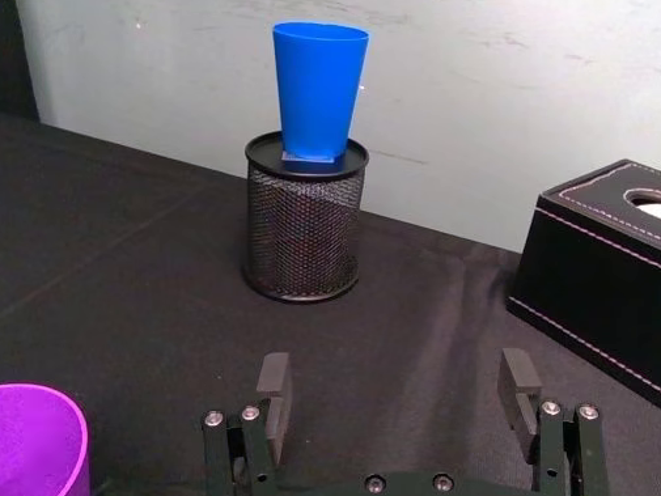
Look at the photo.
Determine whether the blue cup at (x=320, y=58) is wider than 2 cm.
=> Yes.
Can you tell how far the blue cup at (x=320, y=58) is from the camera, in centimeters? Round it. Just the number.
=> 31
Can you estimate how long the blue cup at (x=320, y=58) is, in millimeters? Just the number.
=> 93
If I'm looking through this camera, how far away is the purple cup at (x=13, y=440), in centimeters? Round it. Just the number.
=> 19
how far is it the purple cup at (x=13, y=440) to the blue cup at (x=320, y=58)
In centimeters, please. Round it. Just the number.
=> 24
